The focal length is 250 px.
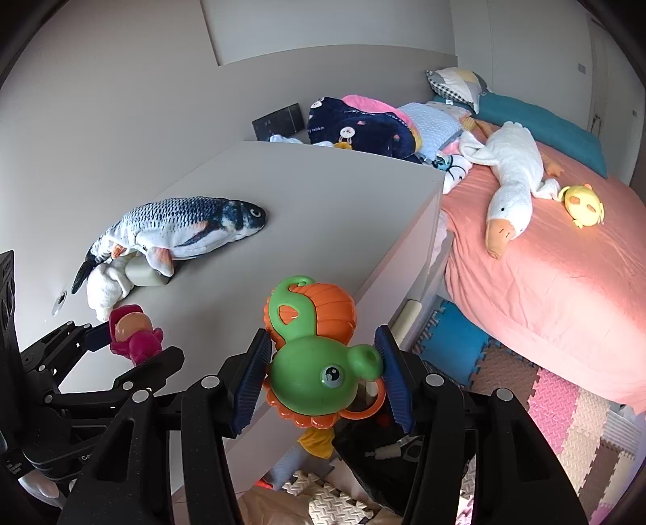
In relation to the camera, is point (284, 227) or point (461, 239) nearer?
point (284, 227)

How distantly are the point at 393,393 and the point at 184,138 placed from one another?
1.939ft

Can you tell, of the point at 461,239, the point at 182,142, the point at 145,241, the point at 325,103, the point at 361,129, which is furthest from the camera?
the point at 461,239

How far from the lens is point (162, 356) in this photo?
12.3 centimetres

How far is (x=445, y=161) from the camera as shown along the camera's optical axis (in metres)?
0.680

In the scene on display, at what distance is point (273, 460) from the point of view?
23.0 centimetres

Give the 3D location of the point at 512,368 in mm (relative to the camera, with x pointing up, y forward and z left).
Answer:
(-379, 702, -740)

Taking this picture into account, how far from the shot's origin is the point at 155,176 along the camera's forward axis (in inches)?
16.45

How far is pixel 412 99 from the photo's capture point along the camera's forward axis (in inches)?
43.85

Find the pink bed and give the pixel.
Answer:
(545, 275)

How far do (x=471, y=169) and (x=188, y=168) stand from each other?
948 mm

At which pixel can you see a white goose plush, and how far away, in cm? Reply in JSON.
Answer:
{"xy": [509, 182], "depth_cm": 58.2}

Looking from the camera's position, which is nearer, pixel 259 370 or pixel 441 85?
pixel 259 370

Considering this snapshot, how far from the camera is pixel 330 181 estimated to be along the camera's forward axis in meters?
0.318

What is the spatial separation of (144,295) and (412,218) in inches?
12.65

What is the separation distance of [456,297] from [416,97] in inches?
47.21

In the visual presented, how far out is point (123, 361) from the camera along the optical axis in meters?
0.185

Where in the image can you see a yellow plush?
(584, 206)

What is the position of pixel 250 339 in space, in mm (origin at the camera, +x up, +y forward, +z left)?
(-53, 187, 58)

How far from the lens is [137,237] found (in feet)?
0.676
